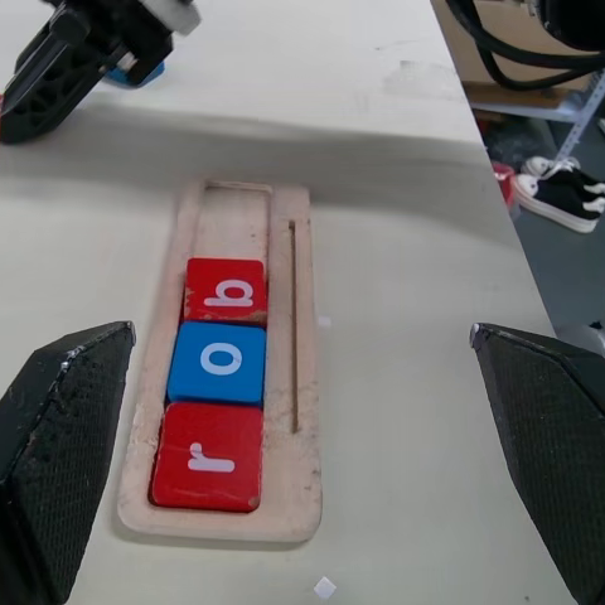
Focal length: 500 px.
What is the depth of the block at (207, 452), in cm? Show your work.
True size ≈ 3.1 cm
Edge pixels: (204, 508), (211, 405)
Size in pixels = sqrt((211 - 204)^2 + (508 - 405)^2) = 103 px
Depth = focal length * true size / size in pixels = 500 * 3.1 / 103 = 15.0 cm
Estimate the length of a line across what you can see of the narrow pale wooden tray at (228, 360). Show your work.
True size ≈ 6.0 cm
Edge pixels: (145, 356), (315, 366)
Size in pixels = sqrt((315 - 145)^2 + (366 - 356)^2) = 170 px
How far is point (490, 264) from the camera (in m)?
0.222
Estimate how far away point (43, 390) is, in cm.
6.9
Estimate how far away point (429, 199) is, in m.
0.250
